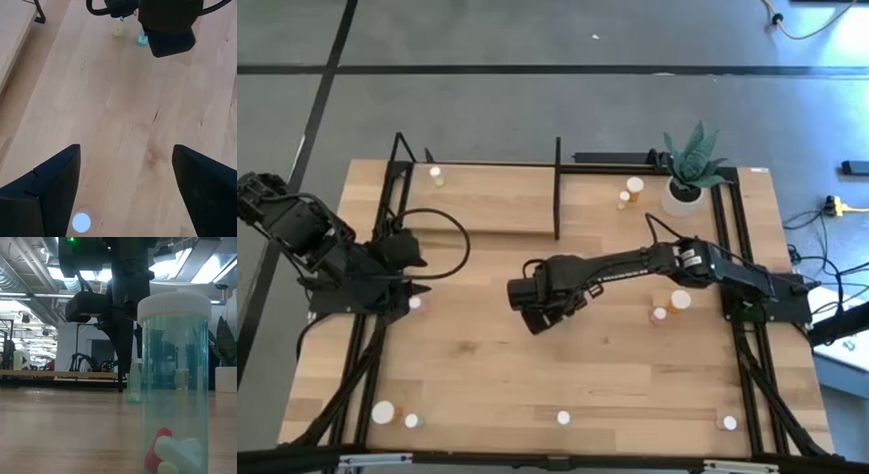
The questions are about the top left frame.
sideways move to the white-capped bottle at <81, 222> ... left: 4.6 cm
the white-capped bottle at <81, 222> forward offset from the jaw tips along the approach axis ... 13.9 cm
